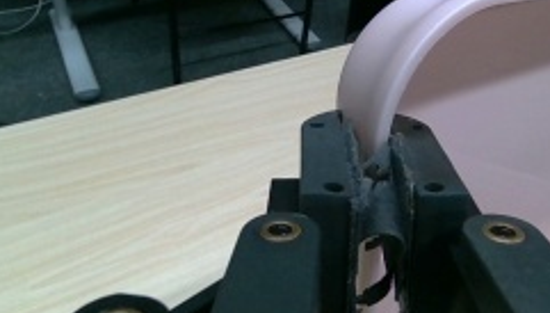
Need to know the nearer one: the point at 238,83 or the point at 10,263. The point at 10,263
Depth to the point at 201,273, please. 36.7 centimeters
Which is further into the scene, the point at 521,252 or the point at 142,227? The point at 142,227
The point at 252,21 — depth? 185.5 centimeters
Checking: how far is the point at 439,149 from my camera right now? 9.4 centimeters
In the actual world, the point at 439,149 is how far from the point at 142,227? 33.3 centimeters
Tell me the distance between the point at 521,252 and the point at 201,273. 32.0 centimeters
In the actual world, the point at 238,83 is how far from the point at 252,21? 138.9 centimeters
